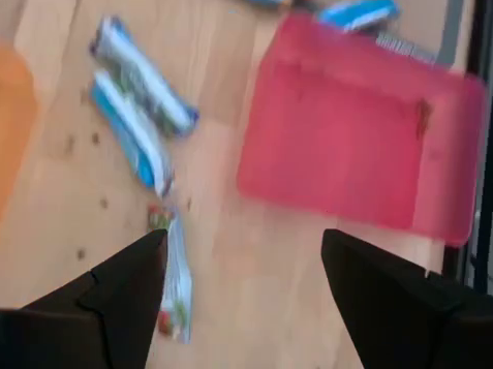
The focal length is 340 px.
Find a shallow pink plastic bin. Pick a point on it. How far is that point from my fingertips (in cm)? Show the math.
Where the fingertips would meet: at (245, 242), depth ≈ 10.9 cm
Shallow pink plastic bin: at (364, 130), depth ≈ 40.7 cm
Forward = object depth - fingertip depth = 40.7 - 10.9 = 29.8 cm
Right of the fingertips ≈ 17.4 cm
Down from the fingertips ≈ -8.5 cm
Straight-line distance = √(forward² + right² + down²) = √(29.8² + 17.4² + (-8.5)²) = 35.5 cm
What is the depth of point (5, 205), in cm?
30.8
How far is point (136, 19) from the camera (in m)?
0.350
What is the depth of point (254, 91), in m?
0.377
